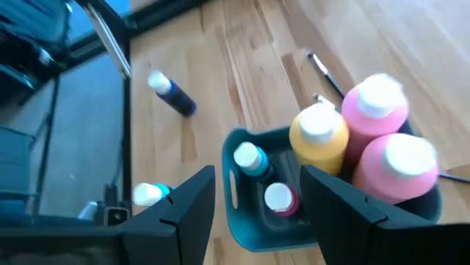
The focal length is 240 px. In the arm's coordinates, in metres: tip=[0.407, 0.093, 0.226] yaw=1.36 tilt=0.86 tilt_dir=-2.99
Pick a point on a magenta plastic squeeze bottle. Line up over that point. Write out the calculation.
Magenta plastic squeeze bottle: pixel (374, 107)
Going straight down, the gripper lands at: (316, 217)
Error right in the picture ≈ 0.065 m
Error up in the picture ≈ 0.061 m
Picture right, in the arm's axes = (cos(yaw), sin(yaw)) = (cos(1.36), sin(1.36)) = (0.209, 0.978)
Picture up, in the arm's axes = (-sin(yaw), cos(yaw)) = (-0.978, 0.209)
Move = error right · picture right + error up · picture up = 0.065 · (0.209, 0.978) + 0.061 · (-0.978, 0.209) = (-0.046, 0.076) m
Target = tip + move = (0.407, 0.093) + (-0.046, 0.076) = (0.361, 0.169) m
Length of the move = √((-0.046)² + 0.076²) = 0.089 m
Lined up before the move (within 0.02 m)? 0.089 ≥ 0.02, so no
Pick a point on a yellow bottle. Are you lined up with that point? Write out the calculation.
Yellow bottle: pixel (319, 132)
Going straight down, the gripper lands at: (316, 217)
Error right in the picture ≈ 0.024 m
Error up in the picture ≈ 0.046 m
Picture right, in the arm's axes = (cos(yaw), sin(yaw)) = (cos(1.36), sin(1.36)) = (0.209, 0.978)
Picture up, in the arm's axes = (-sin(yaw), cos(yaw)) = (-0.978, 0.209)
Move = error right · picture right + error up · picture up = 0.024 · (0.209, 0.978) + 0.046 · (-0.978, 0.209) = (-0.040, 0.033) m
Target = tip + move = (0.407, 0.093) + (-0.040, 0.033) = (0.367, 0.126) m
Length of the move = √((-0.040)² + 0.033²) = 0.052 m
Lined up (within 0.02 m)? 0.052 ≥ 0.02, so no
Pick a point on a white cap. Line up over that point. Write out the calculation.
White cap: pixel (380, 89)
Going straight down, the gripper lands at: (316, 217)
Error right in the picture ≈ 0.071 m
Error up in the picture ≈ 0.073 m
Picture right, in the arm's axes = (cos(yaw), sin(yaw)) = (cos(1.36), sin(1.36)) = (0.209, 0.978)
Picture up, in the arm's axes = (-sin(yaw), cos(yaw)) = (-0.978, 0.209)
Move = error right · picture right + error up · picture up = 0.071 · (0.209, 0.978) + 0.073 · (-0.978, 0.209) = (-0.057, 0.085) m
Target = tip + move = (0.407, 0.093) + (-0.057, 0.085) = (0.350, 0.178) m
Length of the move = √((-0.057)² + 0.085²) = 0.102 m
Lined up before the move (within 0.02 m)? 0.102 ≥ 0.02, so no
